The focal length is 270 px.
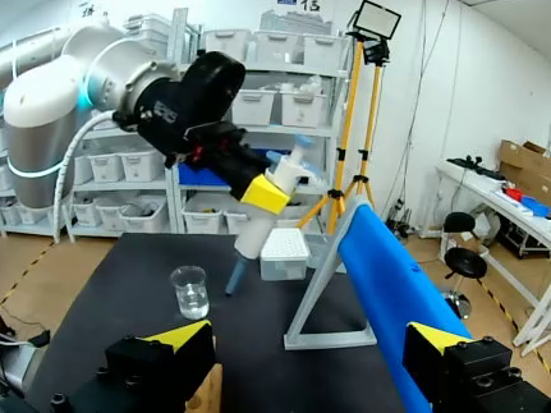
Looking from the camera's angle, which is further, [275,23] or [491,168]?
[491,168]

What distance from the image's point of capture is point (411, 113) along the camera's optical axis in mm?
2204

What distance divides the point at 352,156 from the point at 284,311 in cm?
203.1

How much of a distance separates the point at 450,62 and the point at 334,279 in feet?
8.776

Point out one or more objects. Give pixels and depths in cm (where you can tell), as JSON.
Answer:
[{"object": "white tip box", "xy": [283, 253], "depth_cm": 57.7}, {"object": "pipette", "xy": [269, 220], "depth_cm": 27.8}, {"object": "glass beaker", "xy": [192, 294]}]

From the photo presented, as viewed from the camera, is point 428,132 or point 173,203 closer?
point 173,203

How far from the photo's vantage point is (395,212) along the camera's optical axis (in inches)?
98.66

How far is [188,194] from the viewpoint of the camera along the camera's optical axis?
2165mm

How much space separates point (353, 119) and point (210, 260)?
1.950 m

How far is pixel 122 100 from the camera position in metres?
0.236

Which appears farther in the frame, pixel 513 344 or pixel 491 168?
pixel 491 168

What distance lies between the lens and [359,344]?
40.8cm

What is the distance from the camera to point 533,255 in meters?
2.060

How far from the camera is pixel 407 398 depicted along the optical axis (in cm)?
13.1

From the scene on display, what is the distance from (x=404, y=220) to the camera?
255.8 cm

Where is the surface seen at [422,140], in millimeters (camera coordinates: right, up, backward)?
(1418, 689, -2321)

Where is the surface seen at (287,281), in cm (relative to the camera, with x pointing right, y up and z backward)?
(2.4, -16.7, -58.5)

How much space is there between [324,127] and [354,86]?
0.607 m
